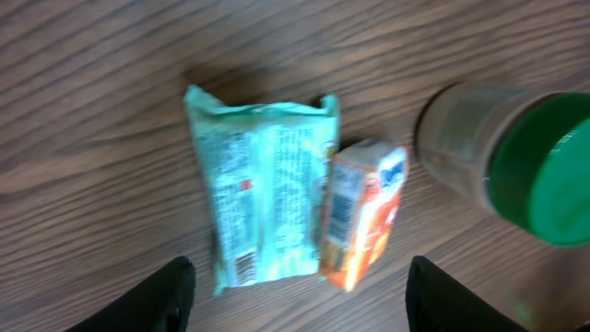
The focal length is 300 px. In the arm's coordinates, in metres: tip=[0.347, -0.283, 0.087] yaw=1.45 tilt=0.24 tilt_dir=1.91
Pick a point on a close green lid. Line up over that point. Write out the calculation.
Close green lid: at (539, 165)
Going straight down, the gripper lands at: (265, 186)
Error right in the image: about 0.102 m
Error up in the image: about 0.025 m
Image right, in the arm's axes = (cos(yaw), sin(yaw)) = (cos(1.45), sin(1.45)) = (0.121, 0.993)
Image up, in the arm's axes = (-sin(yaw), cos(yaw)) = (-0.993, 0.121)
Move = error right * image right + error up * image up = 0.102 * (0.121, 0.993) + 0.025 * (-0.993, 0.121) = (-0.012, 0.104) m
Goal = tip + move = (0.347, -0.283) + (-0.012, 0.104) = (0.335, -0.179) m
Length of the move = sqrt((-0.012)^2 + 0.104^2) = 0.105 m
Lined up before moving (within 0.02 m)? 0.105 >= 0.02, so no
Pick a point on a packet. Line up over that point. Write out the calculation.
Packet: at (265, 144)
Going straight down, the gripper lands at: (265, 186)
Error right in the image: about 0.000 m
Error up in the image: about 0.024 m
Image right, in the arm's axes = (cos(yaw), sin(yaw)) = (cos(1.45), sin(1.45)) = (0.121, 0.993)
Image up, in the arm's axes = (-sin(yaw), cos(yaw)) = (-0.993, 0.121)
Move = error right * image right + error up * image up = 0.000 * (0.121, 0.993) + 0.024 * (-0.993, 0.121) = (-0.024, 0.003) m
Goal = tip + move = (0.347, -0.283) + (-0.024, 0.003) = (0.323, -0.280) m
Length of the move = sqrt((-0.024)^2 + 0.003^2) = 0.024 m
Lined up before moving (within 0.02 m)? 0.024 >= 0.02, so no
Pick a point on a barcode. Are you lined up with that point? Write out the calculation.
Barcode: at (244, 262)
Going straight down, the gripper lands at: (265, 186)
Error right in the image: about -0.013 m
Error up in the image: about -0.049 m
Image right, in the arm's axes = (cos(yaw), sin(yaw)) = (cos(1.45), sin(1.45)) = (0.121, 0.993)
Image up, in the arm's axes = (-sin(yaw), cos(yaw)) = (-0.993, 0.121)
Move = error right * image right + error up * image up = -0.013 * (0.121, 0.993) + (-0.049) * (-0.993, 0.121) = (0.047, -0.019) m
Goal = tip + move = (0.347, -0.283) + (0.047, -0.019) = (0.394, -0.302) m
Length of the move = sqrt(0.047^2 + (-0.019)^2) = 0.051 m
Lined up (within 0.02 m)? 0.051 >= 0.02, so no
